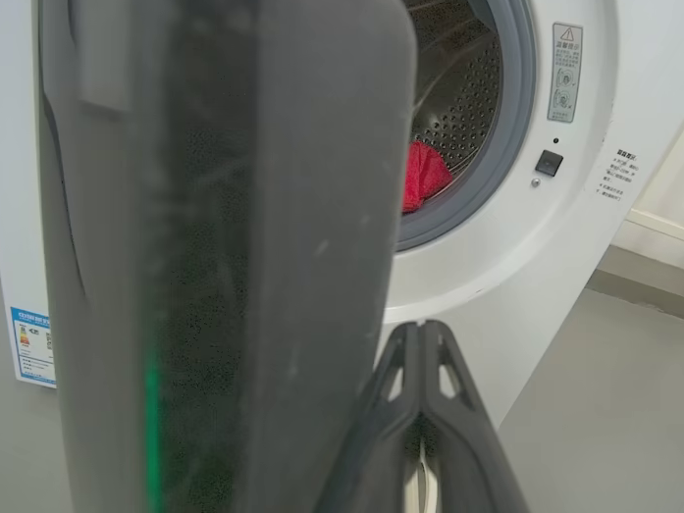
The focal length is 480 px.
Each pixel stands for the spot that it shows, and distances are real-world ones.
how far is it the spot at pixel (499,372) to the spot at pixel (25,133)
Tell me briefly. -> About 52.6 centimetres.
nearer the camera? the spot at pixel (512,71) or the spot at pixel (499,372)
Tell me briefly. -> Looks like the spot at pixel (512,71).
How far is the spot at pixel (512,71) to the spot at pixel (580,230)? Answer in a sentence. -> The distance is about 16.8 centimetres.
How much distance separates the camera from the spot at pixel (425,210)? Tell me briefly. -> Roughly 50.7 centimetres from the viewpoint.
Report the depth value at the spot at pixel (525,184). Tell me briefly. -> Roughly 45.3 centimetres from the viewpoint.
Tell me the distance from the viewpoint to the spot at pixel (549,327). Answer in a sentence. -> The depth is 50.4 centimetres.
